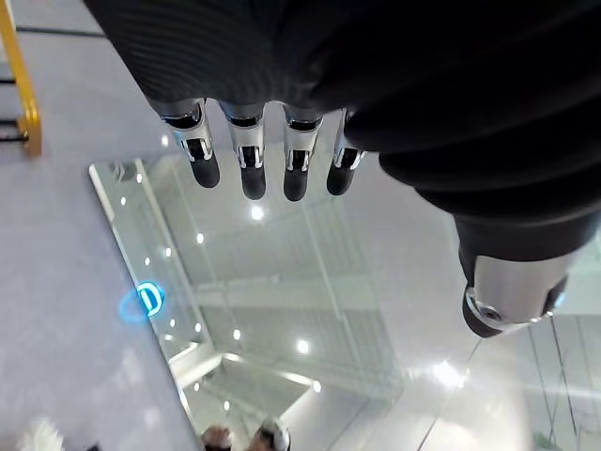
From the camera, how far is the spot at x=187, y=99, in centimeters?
Somewhere near 8.3 cm.
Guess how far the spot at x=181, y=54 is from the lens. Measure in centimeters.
Roughly 6.6 cm from the viewpoint.
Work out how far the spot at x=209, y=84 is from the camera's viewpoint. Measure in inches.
Close to 2.9 in.
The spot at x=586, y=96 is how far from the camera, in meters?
The spot at x=586, y=96 sits about 0.041 m away.
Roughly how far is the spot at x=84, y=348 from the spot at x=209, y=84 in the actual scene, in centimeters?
Close to 47.6 cm.
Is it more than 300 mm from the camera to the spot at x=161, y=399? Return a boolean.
True
